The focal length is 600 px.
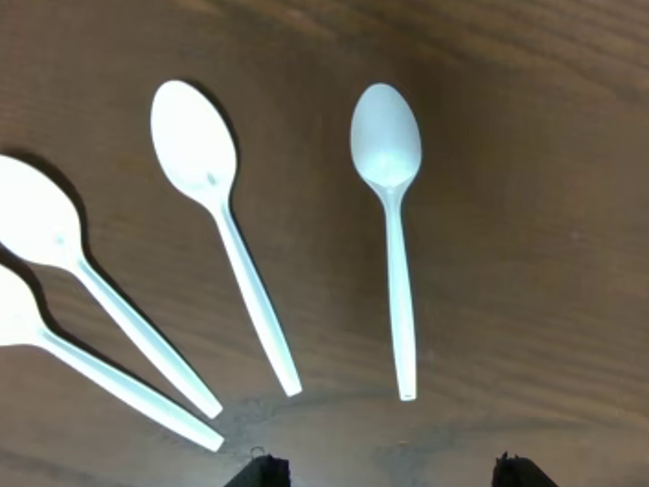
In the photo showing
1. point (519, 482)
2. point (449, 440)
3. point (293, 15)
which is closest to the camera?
point (519, 482)

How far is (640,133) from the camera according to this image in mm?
323

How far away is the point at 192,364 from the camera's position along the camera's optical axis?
305mm

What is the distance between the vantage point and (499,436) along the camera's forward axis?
29.6 centimetres

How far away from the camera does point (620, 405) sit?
29.7 centimetres

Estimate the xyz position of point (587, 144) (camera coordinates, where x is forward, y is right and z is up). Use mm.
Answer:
(322, 146, 55)

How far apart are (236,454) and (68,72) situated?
8.55 inches

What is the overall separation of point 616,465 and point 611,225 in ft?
0.422

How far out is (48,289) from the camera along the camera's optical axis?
0.313 m

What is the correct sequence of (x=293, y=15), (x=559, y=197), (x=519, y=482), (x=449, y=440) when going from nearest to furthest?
1. (x=519, y=482)
2. (x=449, y=440)
3. (x=559, y=197)
4. (x=293, y=15)

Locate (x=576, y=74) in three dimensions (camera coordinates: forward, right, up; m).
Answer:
(0.330, 0.143, 0.096)

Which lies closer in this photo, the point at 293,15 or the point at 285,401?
the point at 285,401

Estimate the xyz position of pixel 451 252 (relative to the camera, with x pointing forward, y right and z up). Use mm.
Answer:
(313, 68, -5)

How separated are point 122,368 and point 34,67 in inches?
6.50

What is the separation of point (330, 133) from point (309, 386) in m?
0.134

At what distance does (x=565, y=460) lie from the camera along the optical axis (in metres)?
0.293

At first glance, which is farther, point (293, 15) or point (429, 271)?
point (293, 15)

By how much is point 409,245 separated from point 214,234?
0.332 ft

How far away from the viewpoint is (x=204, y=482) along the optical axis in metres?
0.295

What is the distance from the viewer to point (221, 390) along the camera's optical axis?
0.303 meters

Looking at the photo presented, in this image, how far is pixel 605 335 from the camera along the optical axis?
0.304m

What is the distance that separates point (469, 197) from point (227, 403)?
0.543 ft

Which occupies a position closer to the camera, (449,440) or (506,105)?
(449,440)
